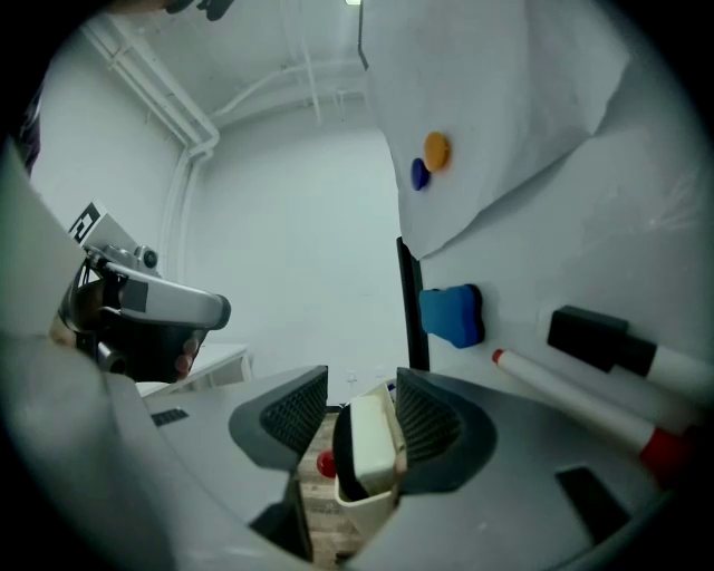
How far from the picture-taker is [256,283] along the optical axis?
52.72 inches

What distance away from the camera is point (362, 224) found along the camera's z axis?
4.548 feet

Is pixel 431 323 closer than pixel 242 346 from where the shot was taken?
Yes

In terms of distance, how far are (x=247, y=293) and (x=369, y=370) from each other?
49.30 inches

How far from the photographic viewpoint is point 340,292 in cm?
135.5

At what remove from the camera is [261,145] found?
4.702 feet

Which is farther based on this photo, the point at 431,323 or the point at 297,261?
the point at 297,261

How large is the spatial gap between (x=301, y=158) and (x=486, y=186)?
1.938 metres

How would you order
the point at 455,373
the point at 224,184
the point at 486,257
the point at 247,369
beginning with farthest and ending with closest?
the point at 224,184, the point at 247,369, the point at 455,373, the point at 486,257

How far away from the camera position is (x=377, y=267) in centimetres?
136.8

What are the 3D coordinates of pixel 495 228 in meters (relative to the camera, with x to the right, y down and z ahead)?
(0.071, -0.030, 0.070)

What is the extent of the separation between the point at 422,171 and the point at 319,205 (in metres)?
1.459

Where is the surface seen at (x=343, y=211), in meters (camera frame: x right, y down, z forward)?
(-0.127, -0.646, 1.392)

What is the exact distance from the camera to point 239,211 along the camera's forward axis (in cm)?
137.7

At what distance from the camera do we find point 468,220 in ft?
0.276

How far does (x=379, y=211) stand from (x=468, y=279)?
4.758 ft

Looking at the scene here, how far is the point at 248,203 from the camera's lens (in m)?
1.383

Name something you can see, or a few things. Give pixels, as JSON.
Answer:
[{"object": "pale eraser", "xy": [368, 441]}]
